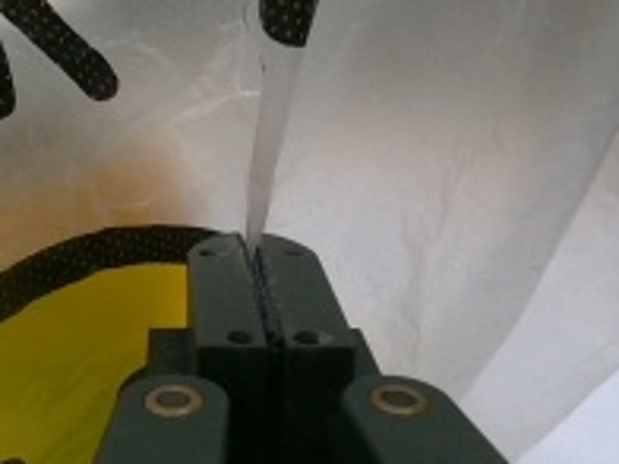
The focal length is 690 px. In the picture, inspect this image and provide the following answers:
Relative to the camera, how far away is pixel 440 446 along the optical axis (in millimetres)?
67

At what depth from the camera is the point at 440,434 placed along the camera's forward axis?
6.9 centimetres

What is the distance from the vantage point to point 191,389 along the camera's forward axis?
0.073m

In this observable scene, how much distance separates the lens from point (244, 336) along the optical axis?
0.281ft

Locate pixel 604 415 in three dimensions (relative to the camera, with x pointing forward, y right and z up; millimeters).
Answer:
(261, 105, -66)

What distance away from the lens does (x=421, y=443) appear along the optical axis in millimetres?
67

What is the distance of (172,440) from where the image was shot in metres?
0.065

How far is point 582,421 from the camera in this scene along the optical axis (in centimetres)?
25.8

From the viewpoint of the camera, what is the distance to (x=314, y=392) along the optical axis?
82 millimetres

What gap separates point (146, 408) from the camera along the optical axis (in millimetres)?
69
